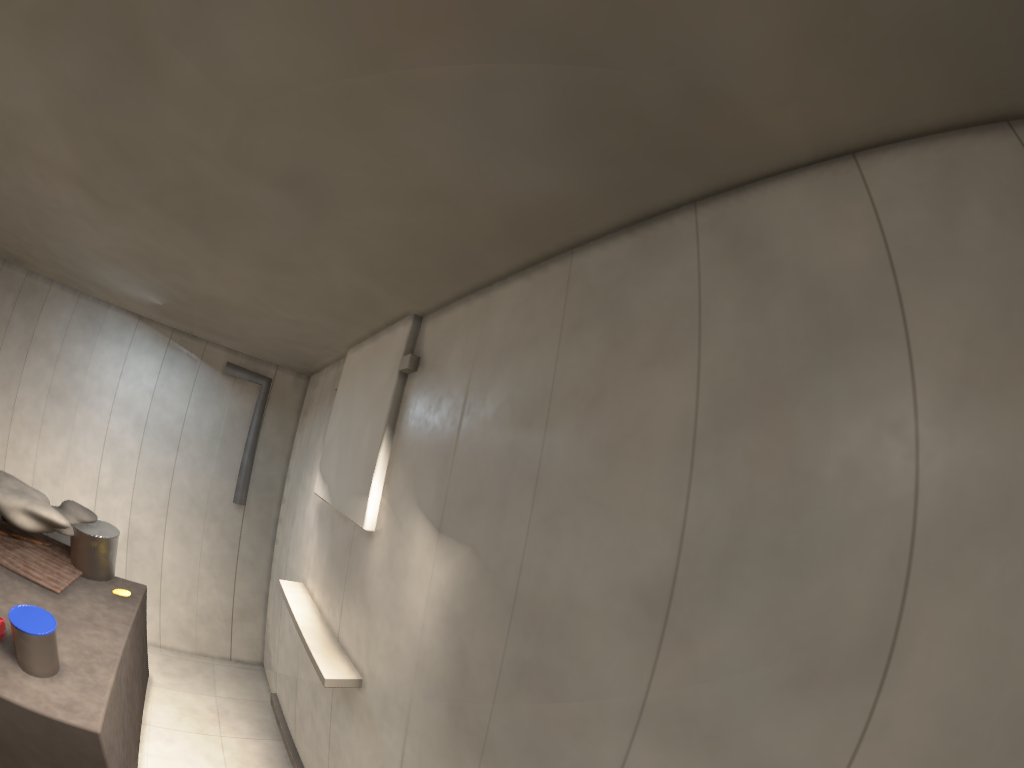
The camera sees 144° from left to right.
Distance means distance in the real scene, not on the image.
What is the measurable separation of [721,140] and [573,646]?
803 mm

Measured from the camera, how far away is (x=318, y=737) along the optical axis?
1.19 metres

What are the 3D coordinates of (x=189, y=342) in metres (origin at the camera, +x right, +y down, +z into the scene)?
(-2.354, -0.303, 2.319)

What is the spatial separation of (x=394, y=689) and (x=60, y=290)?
3418 millimetres

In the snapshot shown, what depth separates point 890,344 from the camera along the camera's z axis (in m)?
0.33

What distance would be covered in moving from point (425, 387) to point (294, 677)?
1876 millimetres

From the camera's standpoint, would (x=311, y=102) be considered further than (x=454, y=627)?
No

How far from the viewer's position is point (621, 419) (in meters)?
0.62

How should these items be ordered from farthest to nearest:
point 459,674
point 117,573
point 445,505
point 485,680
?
point 117,573 → point 445,505 → point 459,674 → point 485,680

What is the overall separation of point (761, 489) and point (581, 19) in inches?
24.03

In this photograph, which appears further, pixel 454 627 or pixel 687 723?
pixel 454 627

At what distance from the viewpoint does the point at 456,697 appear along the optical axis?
2.257 feet

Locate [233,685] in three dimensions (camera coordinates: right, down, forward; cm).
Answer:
(-198.8, 215.3, 185.7)

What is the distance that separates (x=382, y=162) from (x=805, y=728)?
1066 millimetres

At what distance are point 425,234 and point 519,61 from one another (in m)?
0.52

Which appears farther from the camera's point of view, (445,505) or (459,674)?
(445,505)

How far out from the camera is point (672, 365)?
1.897 ft

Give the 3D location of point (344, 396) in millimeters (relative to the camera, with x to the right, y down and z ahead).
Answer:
(-771, 58, 1772)

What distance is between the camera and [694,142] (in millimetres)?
495

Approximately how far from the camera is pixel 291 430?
9.168ft

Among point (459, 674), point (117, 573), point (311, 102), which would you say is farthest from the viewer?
point (117, 573)

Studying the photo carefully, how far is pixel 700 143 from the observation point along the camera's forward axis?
493 mm

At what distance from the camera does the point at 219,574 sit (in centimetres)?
226.5
